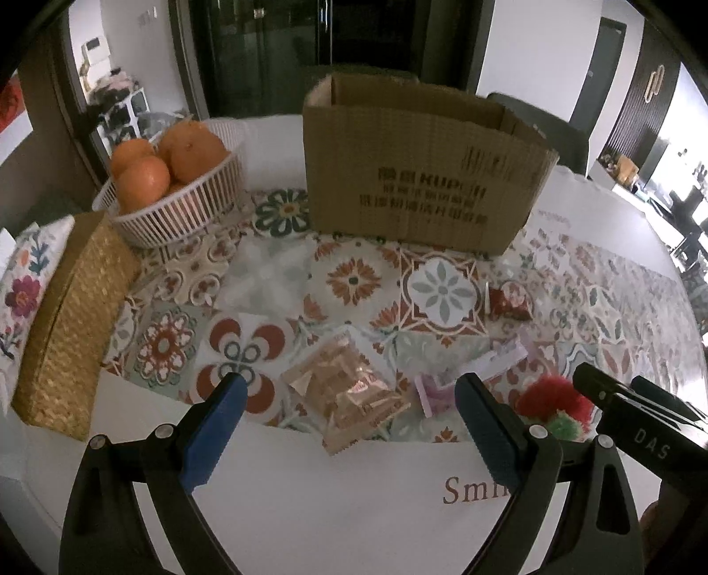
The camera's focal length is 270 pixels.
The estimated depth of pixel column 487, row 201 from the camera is 22.6 cm.
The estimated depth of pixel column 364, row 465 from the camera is 18.5 cm.
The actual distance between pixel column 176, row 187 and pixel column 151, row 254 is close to 10.2 cm.
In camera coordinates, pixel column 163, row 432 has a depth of 6.4 cm.
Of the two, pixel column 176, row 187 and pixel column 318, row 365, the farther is pixel column 176, row 187.
